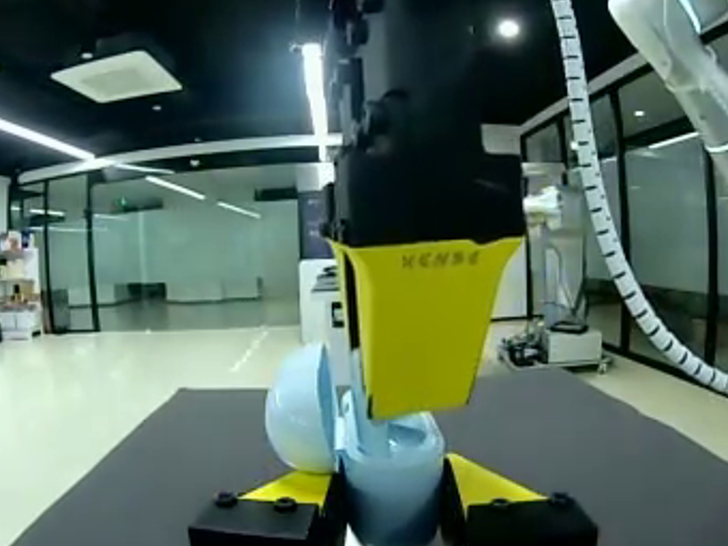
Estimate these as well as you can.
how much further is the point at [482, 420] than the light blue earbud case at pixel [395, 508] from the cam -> 0.45 m
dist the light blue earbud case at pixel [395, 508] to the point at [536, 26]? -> 3.86 m
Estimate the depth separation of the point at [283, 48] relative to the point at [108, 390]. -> 0.74 m
